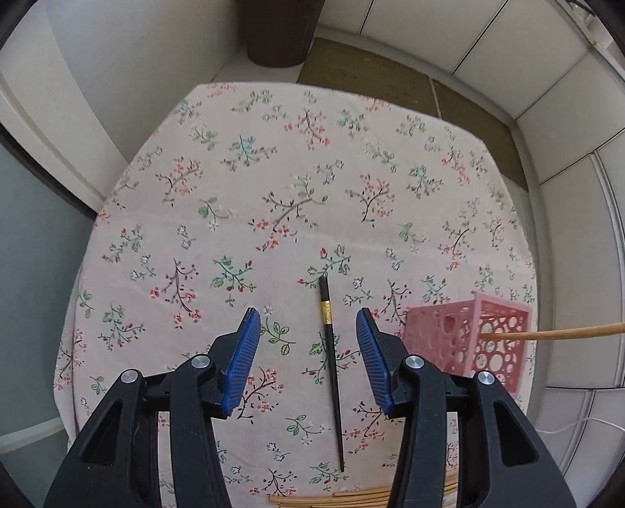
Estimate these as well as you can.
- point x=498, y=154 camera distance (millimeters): 742
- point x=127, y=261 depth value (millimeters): 192
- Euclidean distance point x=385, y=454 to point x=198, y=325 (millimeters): 228
